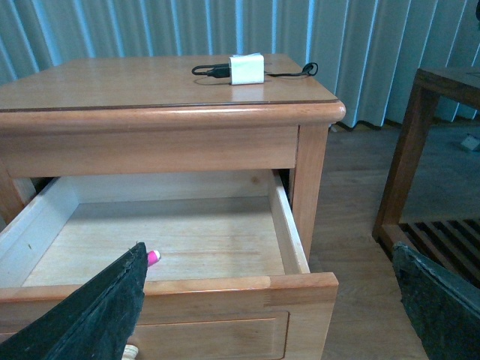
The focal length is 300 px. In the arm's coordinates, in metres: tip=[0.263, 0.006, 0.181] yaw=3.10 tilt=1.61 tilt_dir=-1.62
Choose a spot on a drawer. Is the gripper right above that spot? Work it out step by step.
Drawer: pixel (224, 285)
Spot straight below the gripper: below the picture
Error right in the picture ≈ -0.024 m
Error up in the picture ≈ 0.097 m
Picture right, in the arm's axes = (cos(yaw), sin(yaw)) = (cos(3.10), sin(3.10)) = (-0.999, 0.042)
Picture up, in the arm's axes = (-sin(yaw), cos(yaw)) = (-0.042, -0.999)
Move = error right * picture right + error up * picture up = -0.024 * (-0.999, 0.042) + 0.097 * (-0.042, -0.999) = (0.020, -0.098) m
Goal = tip + move = (0.263, 0.006) + (0.020, -0.098) = (0.283, -0.092) m
Distance to move = sqrt(0.020^2 + (-0.098)^2) = 0.100 m
Lined up (within 0.02 m)? 0.100 >= 0.02, so no
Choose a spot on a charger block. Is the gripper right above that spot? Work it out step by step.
Charger block: pixel (247, 70)
Spot straight below the gripper: below the picture
Error right in the picture ≈ 0.004 m
Error up in the picture ≈ 0.371 m
Picture right, in the arm's axes = (cos(yaw), sin(yaw)) = (cos(3.10), sin(3.10)) = (-0.999, 0.042)
Picture up, in the arm's axes = (-sin(yaw), cos(yaw)) = (-0.042, -0.999)
Move = error right * picture right + error up * picture up = 0.004 * (-0.999, 0.042) + 0.371 * (-0.042, -0.999) = (-0.020, -0.370) m
Goal = tip + move = (0.263, 0.006) + (-0.020, -0.370) = (0.243, -0.364) m
Distance to move = sqrt((-0.020)^2 + (-0.370)^2) = 0.371 m
Lined up (within 0.02 m)? 0.371 >= 0.02, so no
